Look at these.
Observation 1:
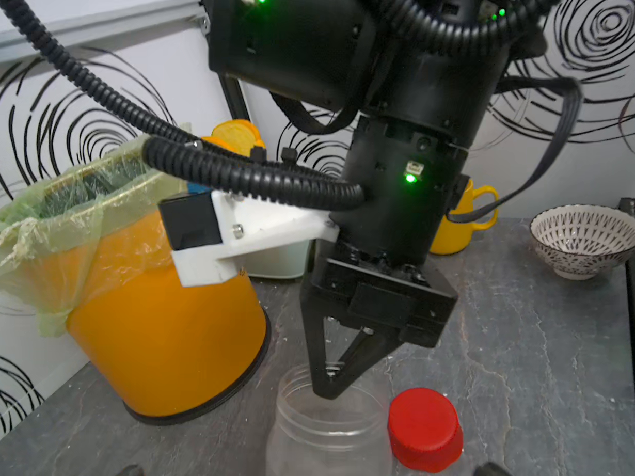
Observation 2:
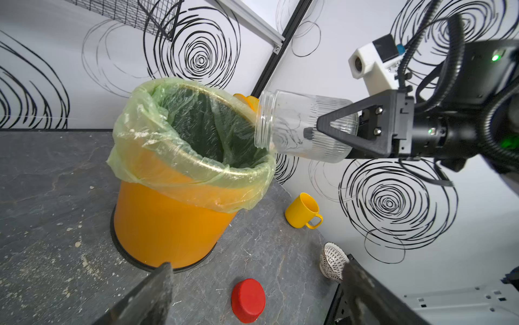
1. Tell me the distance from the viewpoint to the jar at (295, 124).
0.225 meters
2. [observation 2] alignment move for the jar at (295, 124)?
right: 0.046 meters / up: 0.028 meters
